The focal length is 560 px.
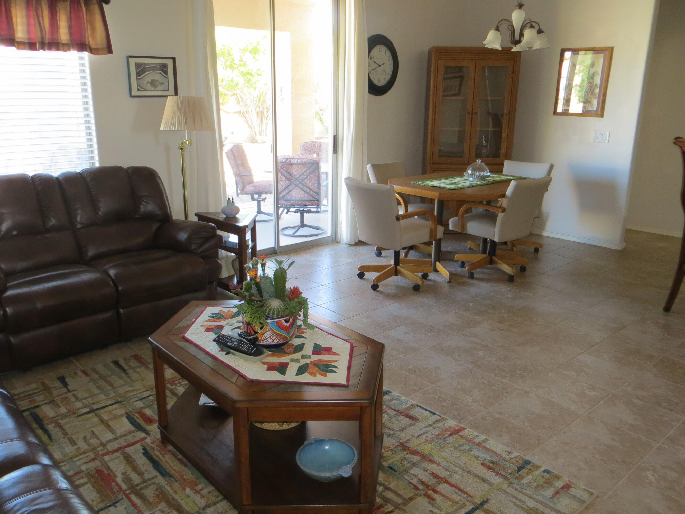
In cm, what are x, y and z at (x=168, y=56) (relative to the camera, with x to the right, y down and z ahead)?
(-133, -154, 429)

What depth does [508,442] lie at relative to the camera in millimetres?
2502

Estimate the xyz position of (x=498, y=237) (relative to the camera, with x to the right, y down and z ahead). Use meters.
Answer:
(1.25, -0.16, 4.58)

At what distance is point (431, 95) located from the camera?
19.7 feet

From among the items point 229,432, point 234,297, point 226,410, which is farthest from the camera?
point 234,297

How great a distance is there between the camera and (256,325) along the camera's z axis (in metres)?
2.14

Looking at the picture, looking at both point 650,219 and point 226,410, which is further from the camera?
point 650,219

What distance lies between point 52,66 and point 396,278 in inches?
119

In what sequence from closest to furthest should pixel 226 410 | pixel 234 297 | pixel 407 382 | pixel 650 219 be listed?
pixel 226 410
pixel 407 382
pixel 234 297
pixel 650 219

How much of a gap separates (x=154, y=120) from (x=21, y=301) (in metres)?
1.92

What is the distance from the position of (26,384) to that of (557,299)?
11.8 feet

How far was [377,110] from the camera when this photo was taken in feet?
19.4

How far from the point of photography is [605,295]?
441 centimetres

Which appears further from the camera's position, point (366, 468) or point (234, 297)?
point (234, 297)

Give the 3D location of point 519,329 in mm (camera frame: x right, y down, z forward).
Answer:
(1169, 479, 3755)

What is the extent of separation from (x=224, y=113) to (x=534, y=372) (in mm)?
3243

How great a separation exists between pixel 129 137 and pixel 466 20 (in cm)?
424

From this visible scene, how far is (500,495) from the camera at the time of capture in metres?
2.16

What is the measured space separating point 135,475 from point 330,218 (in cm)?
395

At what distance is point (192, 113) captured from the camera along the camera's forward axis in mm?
3953

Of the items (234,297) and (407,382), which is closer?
(407,382)

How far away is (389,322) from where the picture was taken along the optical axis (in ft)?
12.6

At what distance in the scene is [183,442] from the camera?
7.50ft
